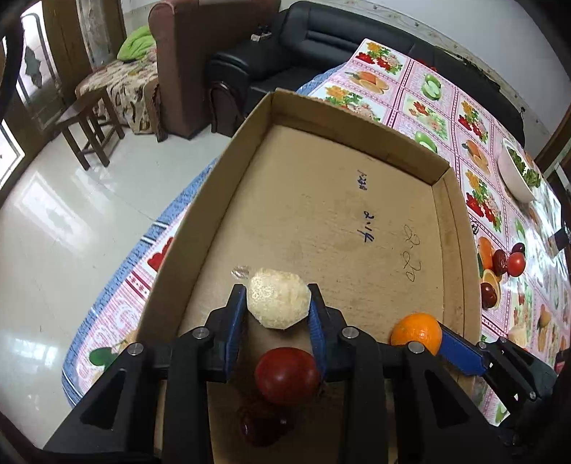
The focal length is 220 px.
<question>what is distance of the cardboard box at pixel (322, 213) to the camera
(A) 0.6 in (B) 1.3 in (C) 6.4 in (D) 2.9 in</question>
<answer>C</answer>
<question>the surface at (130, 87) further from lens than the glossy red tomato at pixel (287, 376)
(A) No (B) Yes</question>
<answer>B</answer>
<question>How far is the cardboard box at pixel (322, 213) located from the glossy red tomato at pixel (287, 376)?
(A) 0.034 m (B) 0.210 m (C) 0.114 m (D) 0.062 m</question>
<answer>C</answer>
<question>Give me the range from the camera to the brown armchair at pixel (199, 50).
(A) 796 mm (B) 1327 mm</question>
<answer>A</answer>
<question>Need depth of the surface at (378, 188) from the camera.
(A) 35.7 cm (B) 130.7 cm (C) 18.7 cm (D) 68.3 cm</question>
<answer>C</answer>
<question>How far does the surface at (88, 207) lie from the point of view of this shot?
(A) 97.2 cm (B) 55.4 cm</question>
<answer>A</answer>
